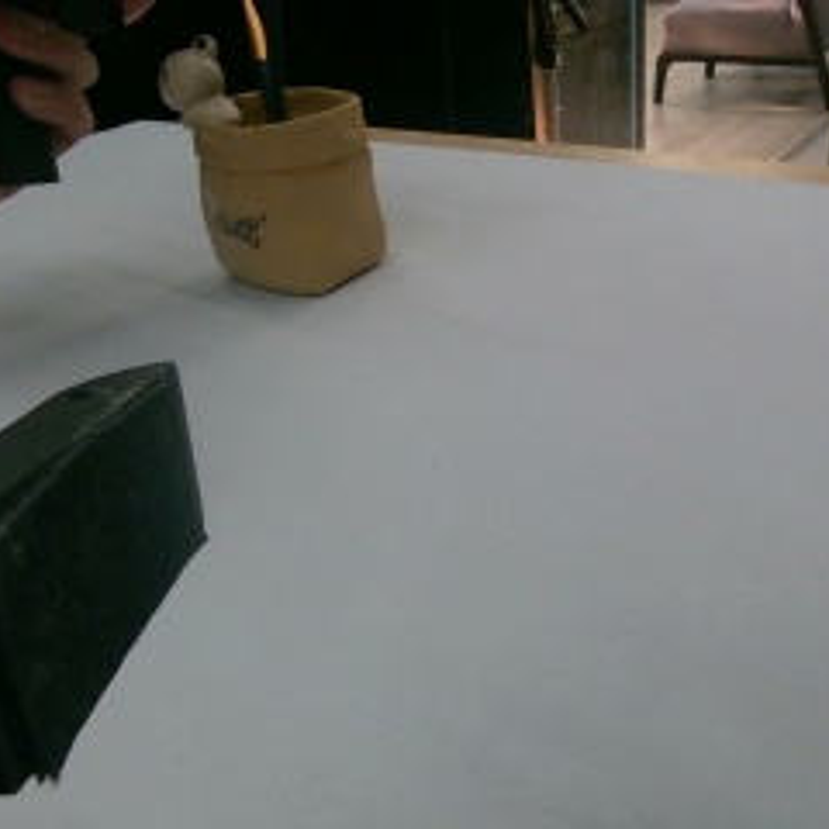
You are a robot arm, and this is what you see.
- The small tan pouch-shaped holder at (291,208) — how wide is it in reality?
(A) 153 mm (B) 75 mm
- B
